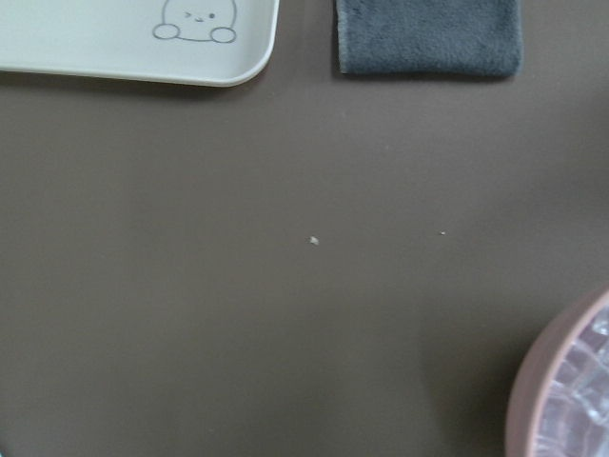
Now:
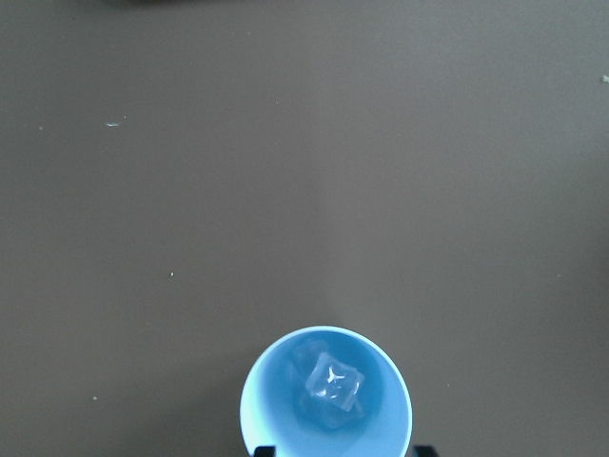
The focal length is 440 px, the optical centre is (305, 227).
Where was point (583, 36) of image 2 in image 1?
[304, 192]
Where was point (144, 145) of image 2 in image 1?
out of view
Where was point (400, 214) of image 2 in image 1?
[84, 335]
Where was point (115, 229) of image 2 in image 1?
out of view
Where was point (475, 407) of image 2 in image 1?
out of view
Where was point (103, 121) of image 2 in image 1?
out of view
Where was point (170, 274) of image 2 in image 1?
out of view
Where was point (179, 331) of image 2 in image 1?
out of view
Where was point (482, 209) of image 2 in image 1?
[162, 347]
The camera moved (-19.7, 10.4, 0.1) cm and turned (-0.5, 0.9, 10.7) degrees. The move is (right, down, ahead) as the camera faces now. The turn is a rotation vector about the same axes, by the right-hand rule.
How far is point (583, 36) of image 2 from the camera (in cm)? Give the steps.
Match in image 1: (304, 192)
Lens distortion: small
With the camera's turn undone = (304, 192) rotated by (0.5, -0.9, -10.7) degrees = (290, 190)
Parallax in x = 290 - 583 = -293 px
Pixels from centre = 290 - 305 = -15 px
Depth = (focal length * move right - pixels from centre * move ahead) / parallax = (440 * (-19.7) - (-15) * 0.1) / (-293) = (-8668 - (-1.5)) / (-293) = -8666.5 / (-293) = 29.6 cm
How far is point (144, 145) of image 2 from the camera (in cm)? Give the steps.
Match in image 1: out of view, so can't triangulate
Estimated depth ≈ 30.4 cm
